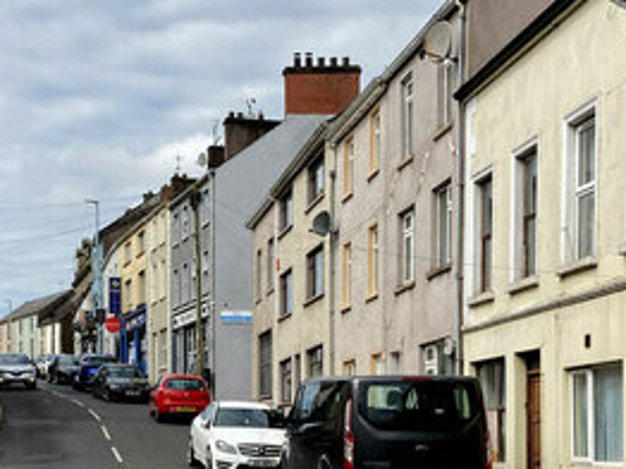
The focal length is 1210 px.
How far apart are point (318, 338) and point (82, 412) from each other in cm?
1302

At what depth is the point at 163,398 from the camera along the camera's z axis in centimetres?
3899

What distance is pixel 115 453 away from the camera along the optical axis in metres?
28.1

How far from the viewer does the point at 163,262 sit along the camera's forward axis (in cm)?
6136

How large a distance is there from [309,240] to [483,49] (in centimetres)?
1488

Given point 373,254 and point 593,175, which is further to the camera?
point 373,254

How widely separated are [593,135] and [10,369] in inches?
1934

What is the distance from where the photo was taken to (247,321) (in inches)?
1912

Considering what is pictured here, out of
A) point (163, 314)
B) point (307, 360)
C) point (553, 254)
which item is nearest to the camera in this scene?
point (553, 254)

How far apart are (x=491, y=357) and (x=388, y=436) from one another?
17.3ft

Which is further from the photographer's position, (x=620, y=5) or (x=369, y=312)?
(x=369, y=312)

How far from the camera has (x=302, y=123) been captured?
155ft

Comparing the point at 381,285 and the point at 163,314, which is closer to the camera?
the point at 381,285

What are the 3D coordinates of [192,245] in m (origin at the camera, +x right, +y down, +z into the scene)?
(-5.56, 0.50, 55.41)

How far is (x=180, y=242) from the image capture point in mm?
57177

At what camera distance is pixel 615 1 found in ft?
46.8

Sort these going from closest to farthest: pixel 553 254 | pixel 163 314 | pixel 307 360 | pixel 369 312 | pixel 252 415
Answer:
pixel 553 254 < pixel 252 415 < pixel 369 312 < pixel 307 360 < pixel 163 314

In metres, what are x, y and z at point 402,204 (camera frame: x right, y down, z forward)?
(1.83, -0.60, 25.30)

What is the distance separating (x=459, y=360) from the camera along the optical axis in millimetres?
21089

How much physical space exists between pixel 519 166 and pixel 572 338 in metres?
3.62

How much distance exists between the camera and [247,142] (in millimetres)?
50416

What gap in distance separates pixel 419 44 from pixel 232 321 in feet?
85.4

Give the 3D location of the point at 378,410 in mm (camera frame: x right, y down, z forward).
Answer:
(800, 2150, 14753)
